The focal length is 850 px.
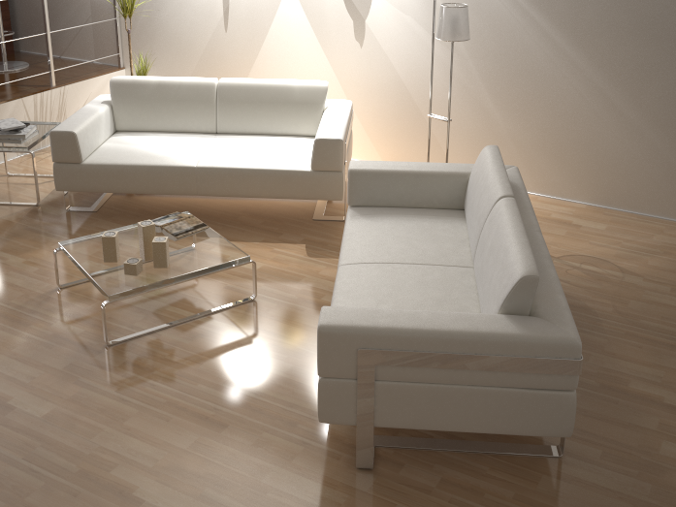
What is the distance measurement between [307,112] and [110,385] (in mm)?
2443

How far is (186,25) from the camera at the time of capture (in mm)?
6569

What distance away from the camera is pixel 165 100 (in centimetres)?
551

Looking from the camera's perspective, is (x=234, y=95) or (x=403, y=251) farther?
(x=234, y=95)

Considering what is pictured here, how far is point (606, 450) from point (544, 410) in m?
0.45

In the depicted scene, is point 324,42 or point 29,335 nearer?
point 29,335

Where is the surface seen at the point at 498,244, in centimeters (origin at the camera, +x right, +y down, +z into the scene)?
(63, -4, 334)

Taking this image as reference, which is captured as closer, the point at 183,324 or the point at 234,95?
the point at 183,324

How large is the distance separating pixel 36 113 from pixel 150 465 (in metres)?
3.98

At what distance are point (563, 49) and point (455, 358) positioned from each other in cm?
293

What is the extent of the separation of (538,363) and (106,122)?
139 inches

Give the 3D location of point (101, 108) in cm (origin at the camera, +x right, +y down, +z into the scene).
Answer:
(-155, -95, 544)

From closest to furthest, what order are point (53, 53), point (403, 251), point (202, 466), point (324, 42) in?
point (202, 466) → point (403, 251) → point (324, 42) → point (53, 53)

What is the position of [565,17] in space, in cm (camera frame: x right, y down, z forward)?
(140, -144, 511)

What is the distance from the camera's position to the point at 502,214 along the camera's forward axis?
3.48 meters

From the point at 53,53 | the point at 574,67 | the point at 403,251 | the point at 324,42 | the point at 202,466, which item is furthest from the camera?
the point at 53,53

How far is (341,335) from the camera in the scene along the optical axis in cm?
297

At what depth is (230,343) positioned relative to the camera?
3960 millimetres

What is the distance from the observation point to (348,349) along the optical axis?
2986 mm

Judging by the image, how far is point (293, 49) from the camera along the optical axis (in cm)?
617

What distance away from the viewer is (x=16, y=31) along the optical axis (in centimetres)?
756

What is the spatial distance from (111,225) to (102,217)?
144 mm

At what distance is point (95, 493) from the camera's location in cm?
307
